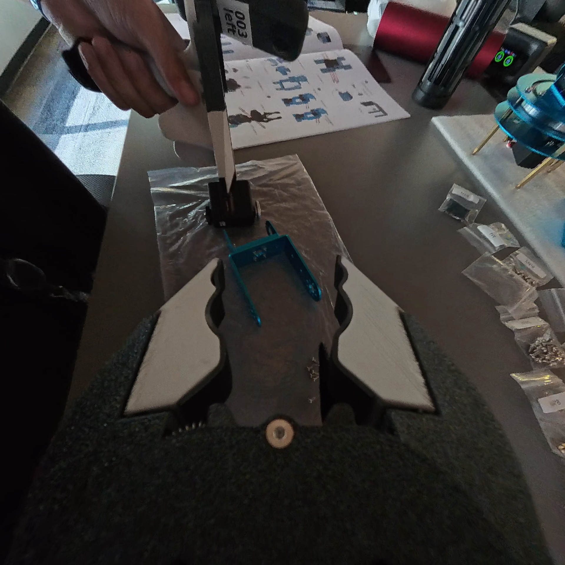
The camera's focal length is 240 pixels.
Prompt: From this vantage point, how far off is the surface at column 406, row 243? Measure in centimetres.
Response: 24.9 centimetres.

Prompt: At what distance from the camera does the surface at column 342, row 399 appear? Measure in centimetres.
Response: 7.3 centimetres.

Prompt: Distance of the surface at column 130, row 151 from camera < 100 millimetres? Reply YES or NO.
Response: NO.

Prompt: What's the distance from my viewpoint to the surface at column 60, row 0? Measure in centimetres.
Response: 17.2 centimetres.

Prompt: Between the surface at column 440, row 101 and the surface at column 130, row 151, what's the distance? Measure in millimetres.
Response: 450 millimetres.

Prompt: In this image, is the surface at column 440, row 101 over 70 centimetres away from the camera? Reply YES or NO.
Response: NO.

